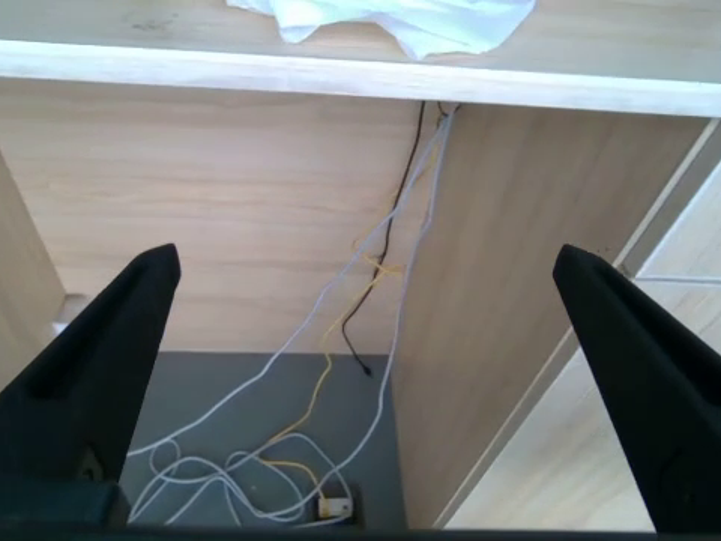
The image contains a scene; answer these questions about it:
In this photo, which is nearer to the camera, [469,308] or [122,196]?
[469,308]

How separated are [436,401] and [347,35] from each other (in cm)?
68.8

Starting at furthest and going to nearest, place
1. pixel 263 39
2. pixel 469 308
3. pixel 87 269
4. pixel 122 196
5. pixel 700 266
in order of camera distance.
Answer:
1. pixel 87 269
2. pixel 122 196
3. pixel 469 308
4. pixel 700 266
5. pixel 263 39

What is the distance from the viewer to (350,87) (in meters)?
0.271

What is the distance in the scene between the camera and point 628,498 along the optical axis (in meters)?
0.732

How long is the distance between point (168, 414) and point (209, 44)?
101.7cm

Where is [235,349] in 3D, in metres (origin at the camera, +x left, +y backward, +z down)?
(0.315, -1.223, 0.202)

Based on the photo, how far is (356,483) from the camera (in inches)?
41.09

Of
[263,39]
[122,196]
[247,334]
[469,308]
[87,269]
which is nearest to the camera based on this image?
[263,39]

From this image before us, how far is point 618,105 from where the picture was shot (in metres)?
0.291

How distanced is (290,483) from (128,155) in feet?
2.363

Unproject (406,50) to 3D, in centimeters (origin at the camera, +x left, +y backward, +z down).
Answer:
(-2.3, -25.6, -11.1)

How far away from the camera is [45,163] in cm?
81.6

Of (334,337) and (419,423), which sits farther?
(334,337)

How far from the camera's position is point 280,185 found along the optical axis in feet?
2.895

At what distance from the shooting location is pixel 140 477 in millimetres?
1007

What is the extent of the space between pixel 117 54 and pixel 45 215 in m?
0.795

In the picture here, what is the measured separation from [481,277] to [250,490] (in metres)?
0.688

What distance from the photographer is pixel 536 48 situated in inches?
11.20

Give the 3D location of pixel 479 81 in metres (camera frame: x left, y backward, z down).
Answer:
(-0.064, -0.273, -0.101)

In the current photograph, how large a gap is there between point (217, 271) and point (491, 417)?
64.1 centimetres

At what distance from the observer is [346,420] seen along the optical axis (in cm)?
112.2

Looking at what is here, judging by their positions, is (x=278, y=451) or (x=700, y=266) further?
(x=278, y=451)
